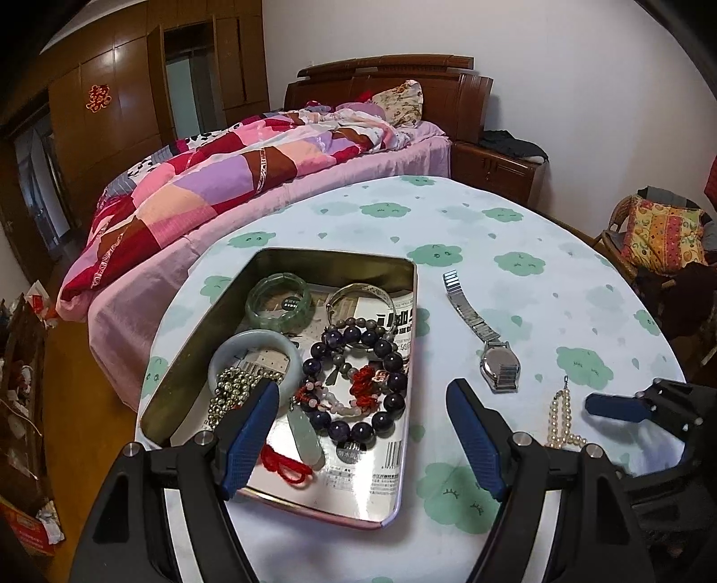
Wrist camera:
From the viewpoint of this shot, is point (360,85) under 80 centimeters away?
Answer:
No
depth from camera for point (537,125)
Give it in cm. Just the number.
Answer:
117.8
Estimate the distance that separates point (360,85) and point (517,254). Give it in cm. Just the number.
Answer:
214.2
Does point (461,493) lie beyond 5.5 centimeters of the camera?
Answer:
Yes
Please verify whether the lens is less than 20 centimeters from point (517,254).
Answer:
No
